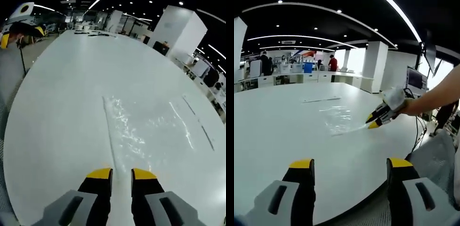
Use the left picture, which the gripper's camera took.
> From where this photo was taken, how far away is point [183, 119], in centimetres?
Around 24.8cm.
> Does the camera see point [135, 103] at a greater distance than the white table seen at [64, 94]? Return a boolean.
True
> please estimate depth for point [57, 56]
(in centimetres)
Around 30.6cm.
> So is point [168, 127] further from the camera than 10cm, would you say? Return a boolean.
True
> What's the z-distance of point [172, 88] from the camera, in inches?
Around 14.3in.
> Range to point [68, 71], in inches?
Around 10.0in.
